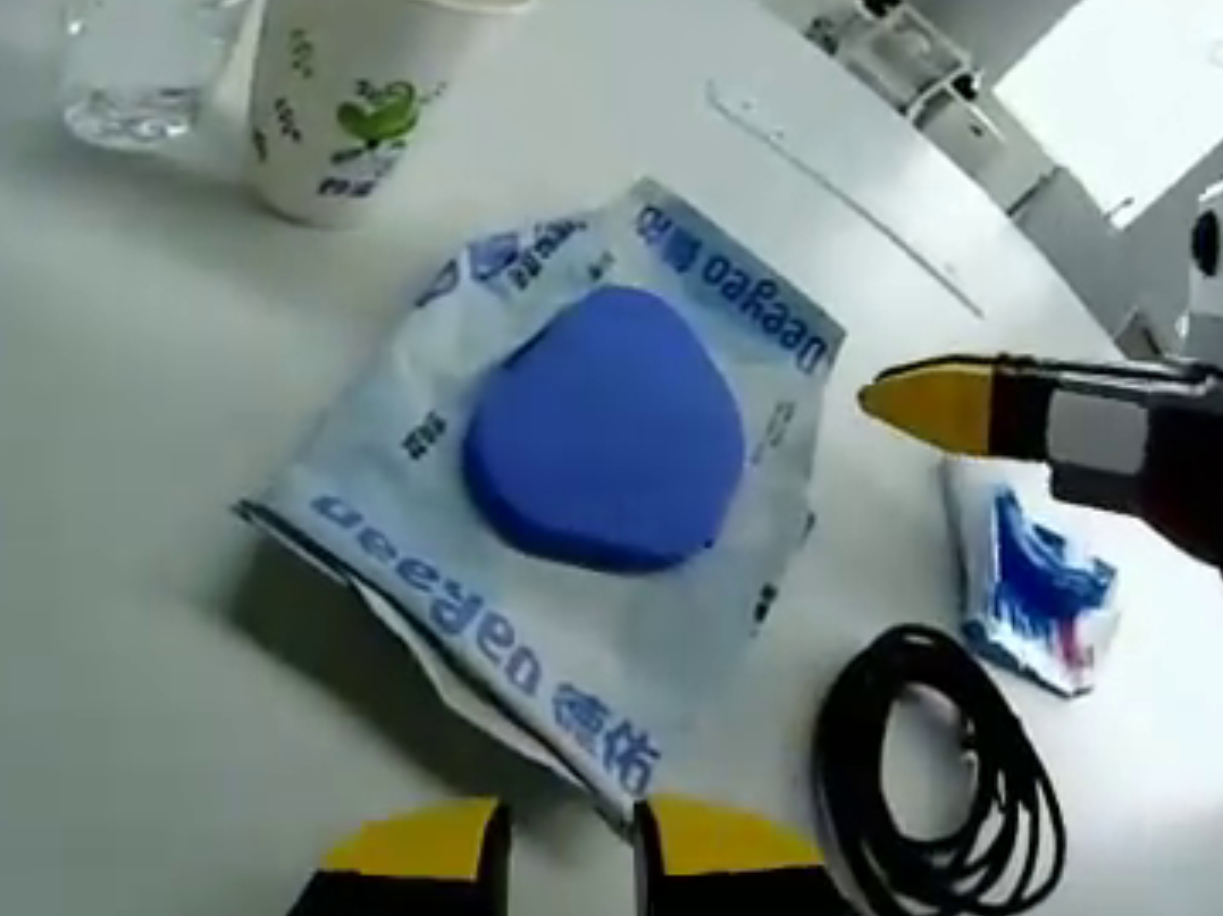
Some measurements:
> I'm trying to figure out if the blue lid or the white paper cup is closer to the camera. Which?
white paper cup
> Is the breadth of the blue lid smaller than 20 cm?
Yep.
> what is distance between the white paper cup at x=383, y=15 and the blue lid at x=601, y=458
(in cm) Number only.
12.3
